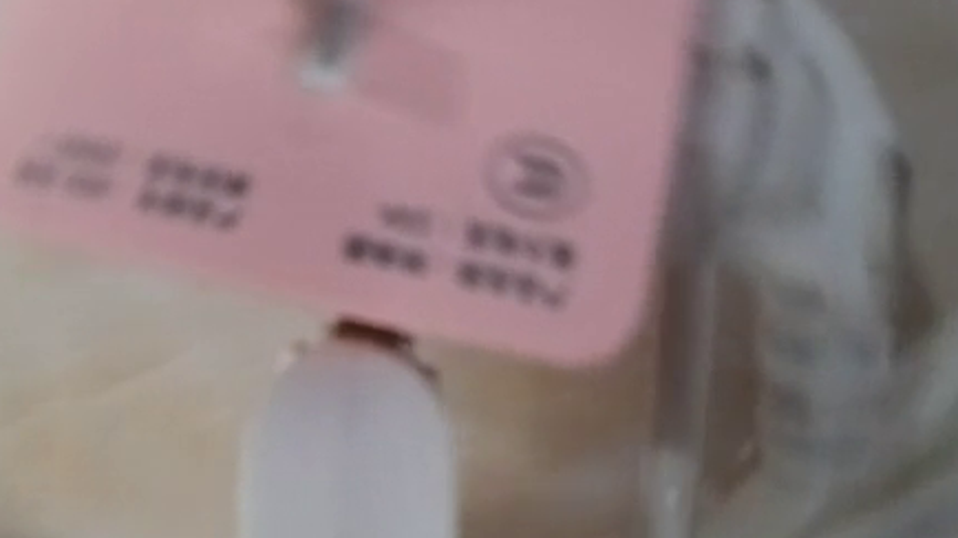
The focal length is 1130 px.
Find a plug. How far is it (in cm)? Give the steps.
Pixel: (343, 514)
Edge pixels: (239, 506), (455, 506)
Size in the image = 455 - 239 = 216 px
Real size ~ 1.7 cm
Depth = focal length * real size / size in the image = 1130 * 1.7 / 216 = 8.9 cm
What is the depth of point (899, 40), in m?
0.18
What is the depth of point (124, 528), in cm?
21.1
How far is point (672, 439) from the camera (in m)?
0.17
